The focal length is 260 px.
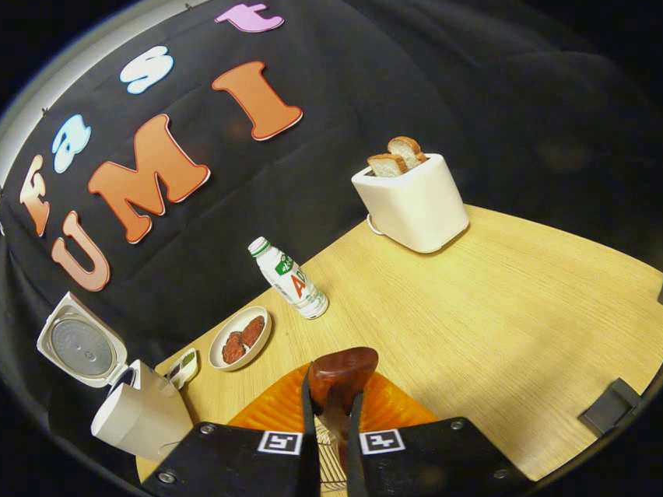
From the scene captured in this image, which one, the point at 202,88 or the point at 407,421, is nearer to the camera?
the point at 407,421

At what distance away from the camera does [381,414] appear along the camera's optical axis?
8.2 centimetres

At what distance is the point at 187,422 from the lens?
0.308 metres

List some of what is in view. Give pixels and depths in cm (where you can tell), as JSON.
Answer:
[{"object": "wire chopstick holder", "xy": [332, 467]}, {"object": "dark wooden spoon", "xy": [340, 373], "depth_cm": 9.5}]

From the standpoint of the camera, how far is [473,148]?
758 mm

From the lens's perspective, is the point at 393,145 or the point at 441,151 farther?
the point at 441,151

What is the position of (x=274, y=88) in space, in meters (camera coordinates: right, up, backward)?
(-0.175, 0.568, -0.612)

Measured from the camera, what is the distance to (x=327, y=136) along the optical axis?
709 millimetres

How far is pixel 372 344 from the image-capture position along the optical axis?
0.326 meters

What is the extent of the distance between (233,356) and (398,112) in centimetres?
95.8

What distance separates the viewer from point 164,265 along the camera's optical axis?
27.05 inches

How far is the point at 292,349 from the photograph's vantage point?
419mm

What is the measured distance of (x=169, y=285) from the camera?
2.331ft

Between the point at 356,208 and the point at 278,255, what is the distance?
45.2 centimetres

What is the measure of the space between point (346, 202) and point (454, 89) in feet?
2.053

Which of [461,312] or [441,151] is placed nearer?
[461,312]

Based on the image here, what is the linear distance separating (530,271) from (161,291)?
0.975 m

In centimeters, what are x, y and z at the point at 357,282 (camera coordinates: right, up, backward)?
(5.2, -7.6, -48.5)
